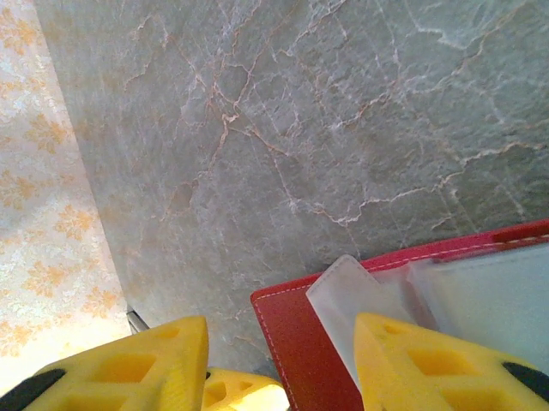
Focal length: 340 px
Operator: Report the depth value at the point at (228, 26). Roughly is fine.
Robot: That's 5 in.
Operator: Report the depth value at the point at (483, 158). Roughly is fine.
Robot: That's 3 in.
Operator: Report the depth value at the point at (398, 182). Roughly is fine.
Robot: That's 4 in.
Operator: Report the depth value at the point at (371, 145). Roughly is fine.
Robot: That's 4 in.
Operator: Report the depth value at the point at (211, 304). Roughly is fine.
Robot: That's 9 in.
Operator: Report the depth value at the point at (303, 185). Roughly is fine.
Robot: That's 5 in.
